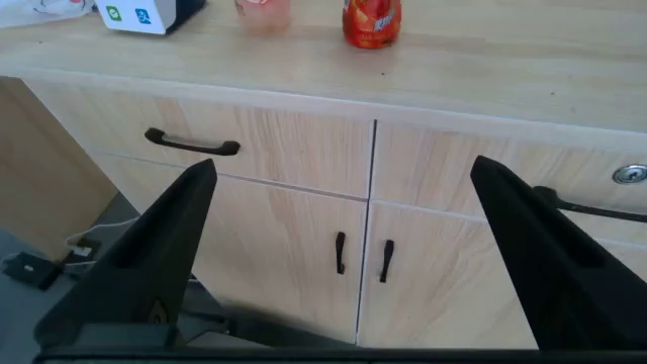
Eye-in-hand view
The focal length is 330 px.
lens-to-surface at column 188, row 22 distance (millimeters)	427
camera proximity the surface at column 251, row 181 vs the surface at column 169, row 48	surface at column 169, row 48
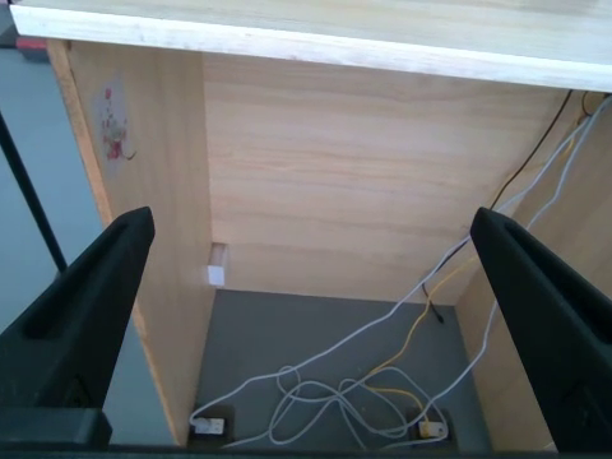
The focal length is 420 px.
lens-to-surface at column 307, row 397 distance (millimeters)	1091
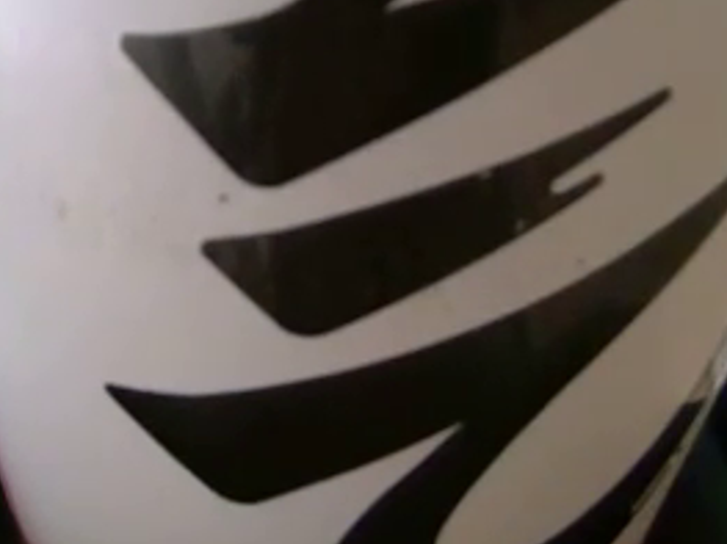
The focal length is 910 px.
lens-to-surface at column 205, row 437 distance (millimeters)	66
